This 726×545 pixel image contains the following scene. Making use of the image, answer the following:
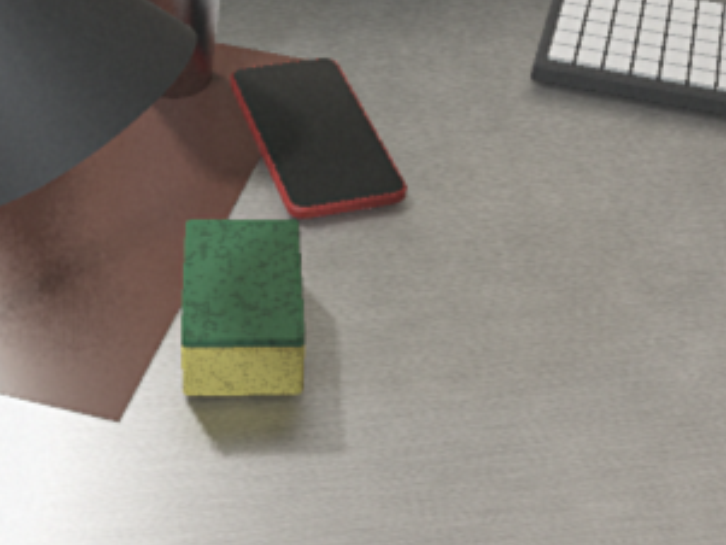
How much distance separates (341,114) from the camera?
0.90m

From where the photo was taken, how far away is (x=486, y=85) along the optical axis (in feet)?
3.11

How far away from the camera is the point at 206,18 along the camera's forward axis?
2.890ft

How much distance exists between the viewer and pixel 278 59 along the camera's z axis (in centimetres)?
95.6

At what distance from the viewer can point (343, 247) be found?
2.672ft

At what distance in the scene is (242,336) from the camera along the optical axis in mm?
697

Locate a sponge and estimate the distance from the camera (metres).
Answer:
(242, 307), 0.712 metres

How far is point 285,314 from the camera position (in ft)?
2.33

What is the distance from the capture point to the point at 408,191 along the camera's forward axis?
0.86 meters
